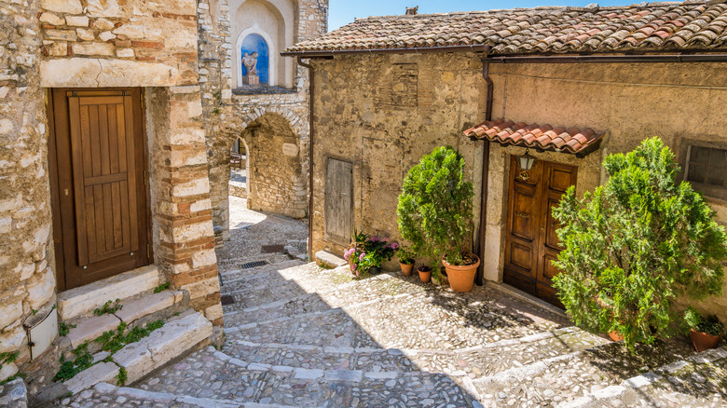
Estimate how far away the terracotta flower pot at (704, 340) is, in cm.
511.7
